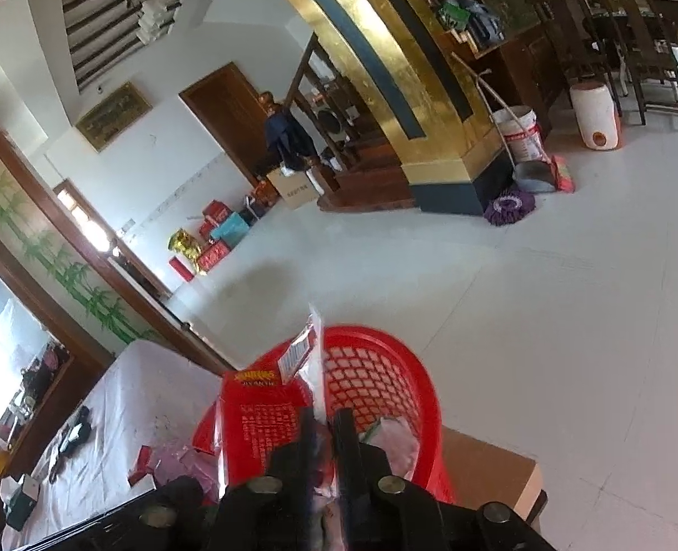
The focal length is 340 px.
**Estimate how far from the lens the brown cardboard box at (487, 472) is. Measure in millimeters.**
266

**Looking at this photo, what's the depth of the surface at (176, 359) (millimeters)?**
762

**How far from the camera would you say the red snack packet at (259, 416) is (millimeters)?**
128

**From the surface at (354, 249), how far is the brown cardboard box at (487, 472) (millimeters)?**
1989

